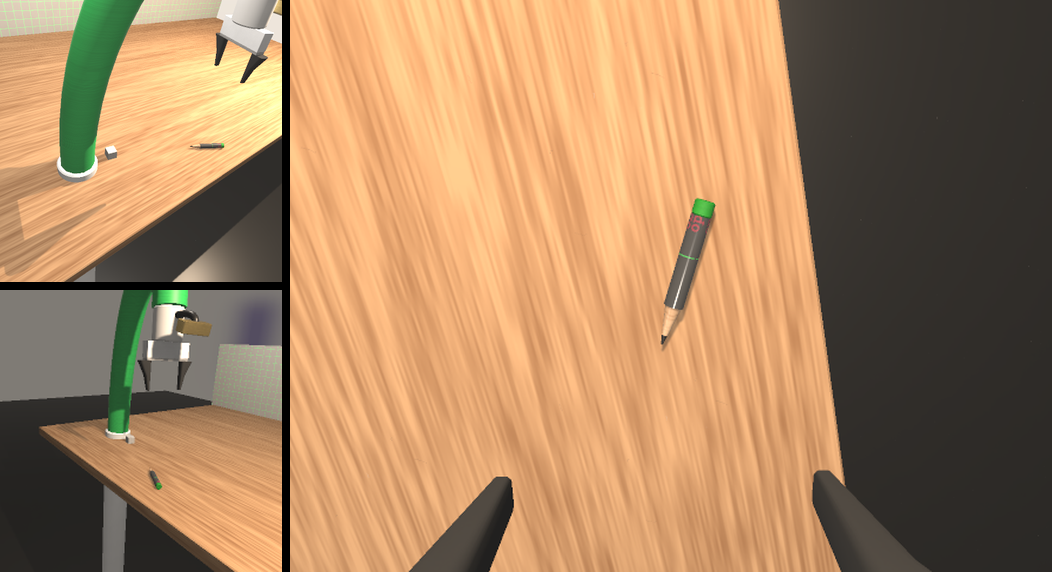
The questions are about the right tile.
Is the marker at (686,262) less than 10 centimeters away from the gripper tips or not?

no

